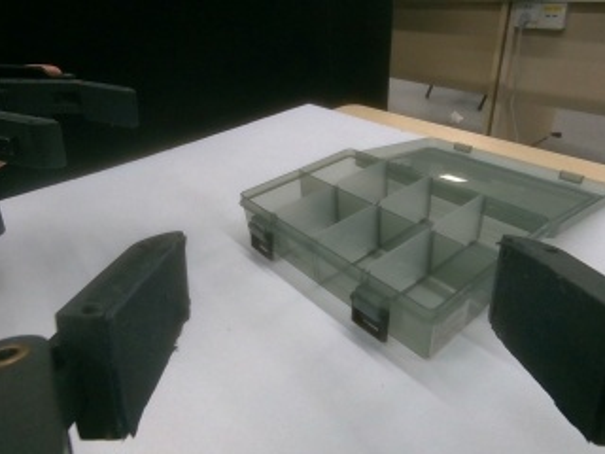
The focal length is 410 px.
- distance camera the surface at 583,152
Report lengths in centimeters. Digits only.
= 192.8
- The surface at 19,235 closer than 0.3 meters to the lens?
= no
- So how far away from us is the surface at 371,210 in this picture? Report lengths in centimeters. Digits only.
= 30.6
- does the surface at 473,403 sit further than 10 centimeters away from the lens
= yes
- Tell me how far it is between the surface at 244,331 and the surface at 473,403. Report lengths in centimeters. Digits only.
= 14.0
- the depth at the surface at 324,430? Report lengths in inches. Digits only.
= 8.1
